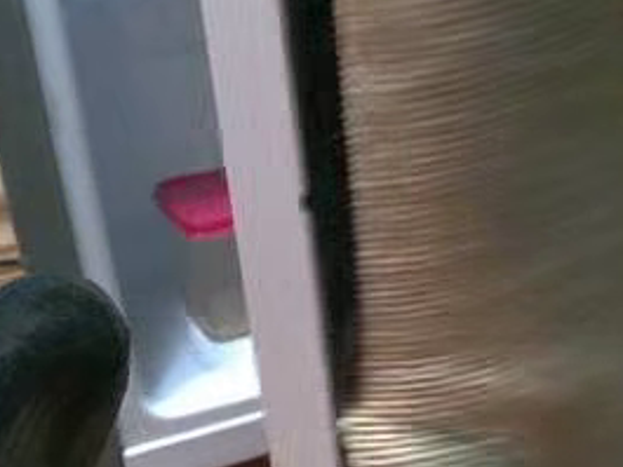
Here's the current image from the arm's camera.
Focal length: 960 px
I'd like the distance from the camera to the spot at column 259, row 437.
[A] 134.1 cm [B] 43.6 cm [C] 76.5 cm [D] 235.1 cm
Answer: B
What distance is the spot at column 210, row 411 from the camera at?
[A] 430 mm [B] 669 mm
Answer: A
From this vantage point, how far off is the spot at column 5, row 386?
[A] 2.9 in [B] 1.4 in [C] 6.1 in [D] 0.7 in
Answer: A
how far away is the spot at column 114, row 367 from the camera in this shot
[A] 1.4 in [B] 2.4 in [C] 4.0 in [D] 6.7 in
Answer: C
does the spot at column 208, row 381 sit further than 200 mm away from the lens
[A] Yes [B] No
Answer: A
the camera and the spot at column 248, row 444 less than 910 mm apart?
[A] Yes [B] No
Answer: A
